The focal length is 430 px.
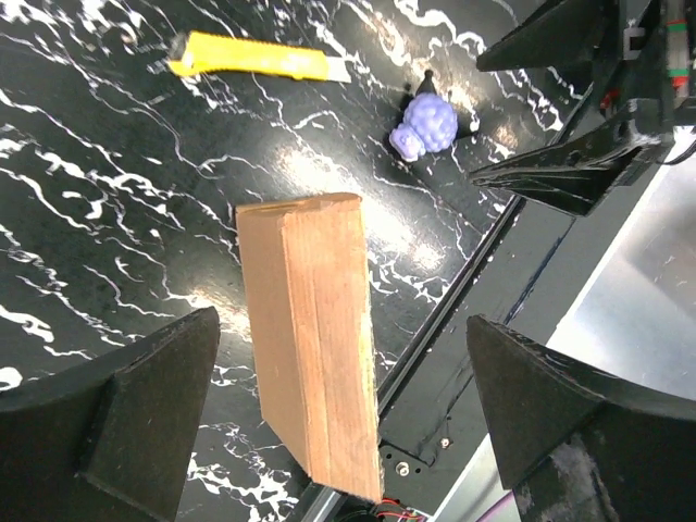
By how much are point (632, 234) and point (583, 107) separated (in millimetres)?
156

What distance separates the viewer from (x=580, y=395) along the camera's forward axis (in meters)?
0.079

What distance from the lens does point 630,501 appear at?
68mm

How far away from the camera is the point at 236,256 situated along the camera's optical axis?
37.6cm

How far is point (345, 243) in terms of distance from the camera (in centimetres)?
22.8

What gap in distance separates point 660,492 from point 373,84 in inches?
14.80

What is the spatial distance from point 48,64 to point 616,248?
567 mm

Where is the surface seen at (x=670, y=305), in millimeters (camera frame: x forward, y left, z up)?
(508, -389, -49)

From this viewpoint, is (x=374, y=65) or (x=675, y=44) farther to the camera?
(x=374, y=65)

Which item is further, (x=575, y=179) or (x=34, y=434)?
(x=575, y=179)

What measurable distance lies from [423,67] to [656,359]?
1.470ft

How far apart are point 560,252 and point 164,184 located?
15.73 inches

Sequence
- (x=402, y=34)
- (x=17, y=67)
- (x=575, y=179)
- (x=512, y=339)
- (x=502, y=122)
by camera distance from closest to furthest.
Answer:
(x=512, y=339) < (x=575, y=179) < (x=17, y=67) < (x=402, y=34) < (x=502, y=122)

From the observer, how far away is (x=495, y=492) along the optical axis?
48.9 centimetres

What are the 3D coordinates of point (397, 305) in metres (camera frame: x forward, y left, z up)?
(0.422, -0.047, -0.040)

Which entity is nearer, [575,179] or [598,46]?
[575,179]

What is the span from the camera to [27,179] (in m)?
0.327

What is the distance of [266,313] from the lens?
0.993 ft

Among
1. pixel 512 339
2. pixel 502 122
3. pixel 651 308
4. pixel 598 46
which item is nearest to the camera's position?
pixel 512 339

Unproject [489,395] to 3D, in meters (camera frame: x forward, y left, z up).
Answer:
(0.130, -0.043, -0.040)

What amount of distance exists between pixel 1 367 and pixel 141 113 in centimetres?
23.7

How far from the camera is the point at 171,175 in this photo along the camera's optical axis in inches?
13.86

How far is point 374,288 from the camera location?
41.3cm
